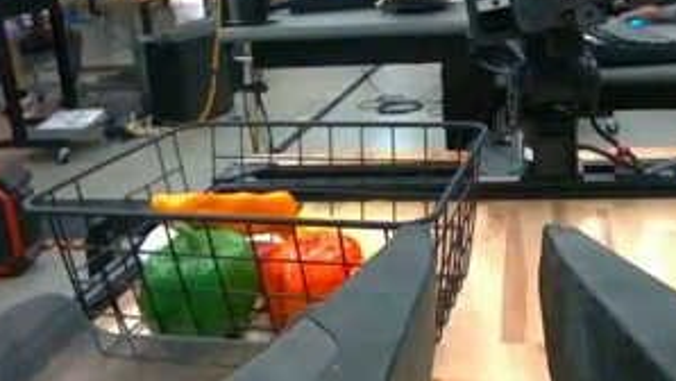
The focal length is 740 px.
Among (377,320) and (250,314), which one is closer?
(377,320)

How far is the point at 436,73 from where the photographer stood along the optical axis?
3.956 feet

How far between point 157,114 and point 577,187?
10.647 feet

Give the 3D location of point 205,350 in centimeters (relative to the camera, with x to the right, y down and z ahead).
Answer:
(-8.2, 10.0, 48.8)

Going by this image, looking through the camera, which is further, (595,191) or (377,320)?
(595,191)

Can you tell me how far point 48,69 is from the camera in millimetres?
4076

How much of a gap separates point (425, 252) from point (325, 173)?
754 mm

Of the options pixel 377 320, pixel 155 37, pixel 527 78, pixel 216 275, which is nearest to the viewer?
pixel 377 320

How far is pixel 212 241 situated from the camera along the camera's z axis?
52.3cm

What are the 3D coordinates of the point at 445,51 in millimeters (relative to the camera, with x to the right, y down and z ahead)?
(161, -207, 1071)

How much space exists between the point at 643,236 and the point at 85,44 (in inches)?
160.12

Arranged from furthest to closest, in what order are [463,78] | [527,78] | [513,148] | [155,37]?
1. [155,37]
2. [463,78]
3. [513,148]
4. [527,78]

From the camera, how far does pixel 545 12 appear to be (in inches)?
21.59

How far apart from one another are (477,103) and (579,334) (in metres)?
1.029

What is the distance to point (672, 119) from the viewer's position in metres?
1.056

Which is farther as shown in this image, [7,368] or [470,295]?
[470,295]

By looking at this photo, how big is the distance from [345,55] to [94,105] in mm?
3199

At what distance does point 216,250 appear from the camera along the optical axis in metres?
0.521

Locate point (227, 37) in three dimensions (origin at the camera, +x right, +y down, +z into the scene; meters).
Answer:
(-0.171, -0.243, 1.169)

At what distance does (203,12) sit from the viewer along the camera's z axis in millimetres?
4211

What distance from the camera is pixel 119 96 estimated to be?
4.062 m

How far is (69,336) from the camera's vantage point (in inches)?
18.84

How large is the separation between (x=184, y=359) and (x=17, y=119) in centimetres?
362.4
